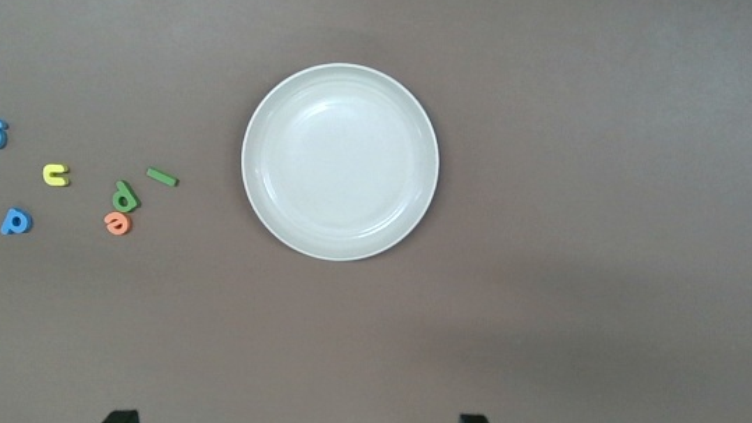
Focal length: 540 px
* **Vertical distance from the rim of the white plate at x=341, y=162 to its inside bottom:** 1.8 cm
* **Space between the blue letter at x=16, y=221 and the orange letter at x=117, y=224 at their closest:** 8.9 cm
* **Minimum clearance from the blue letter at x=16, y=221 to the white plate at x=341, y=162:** 25.6 cm
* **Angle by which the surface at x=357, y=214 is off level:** 1 deg
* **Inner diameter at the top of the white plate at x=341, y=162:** 18.2 cm
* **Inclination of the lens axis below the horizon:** 80 deg
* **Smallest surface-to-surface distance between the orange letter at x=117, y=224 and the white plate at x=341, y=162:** 14.1 cm
